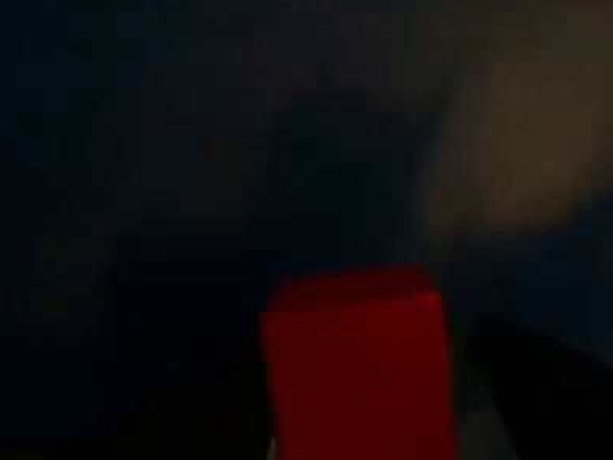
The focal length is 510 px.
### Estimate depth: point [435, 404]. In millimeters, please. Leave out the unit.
80

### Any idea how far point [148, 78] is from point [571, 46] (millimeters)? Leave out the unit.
82

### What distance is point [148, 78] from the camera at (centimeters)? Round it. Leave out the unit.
10

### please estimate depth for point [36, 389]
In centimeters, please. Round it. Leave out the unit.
11

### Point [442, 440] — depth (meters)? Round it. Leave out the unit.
0.08

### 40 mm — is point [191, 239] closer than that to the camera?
no

